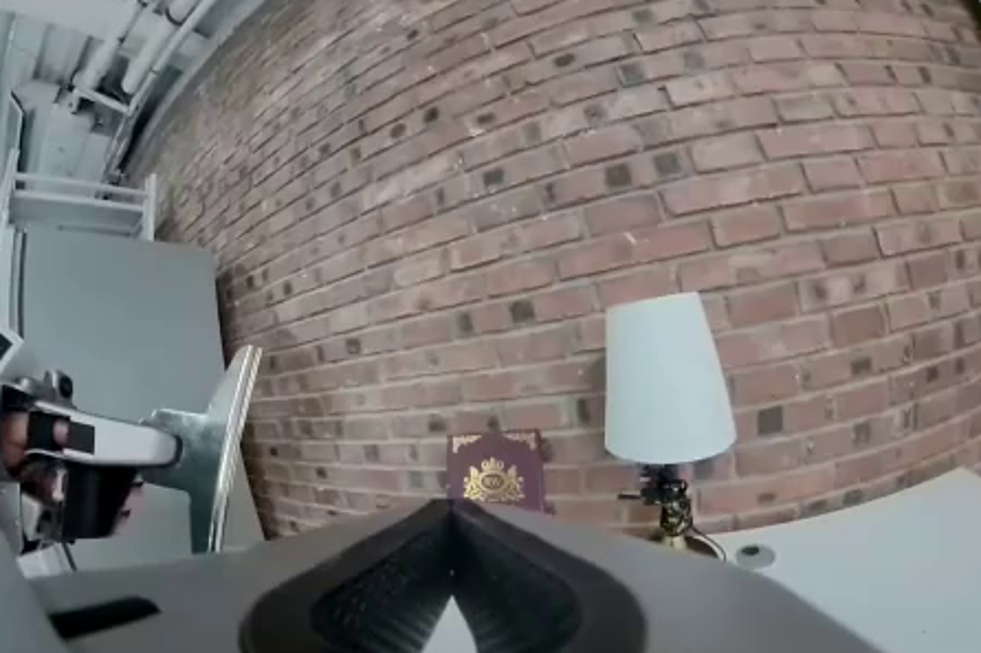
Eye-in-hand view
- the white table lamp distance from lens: 31 centimeters
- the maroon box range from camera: 50 centimeters
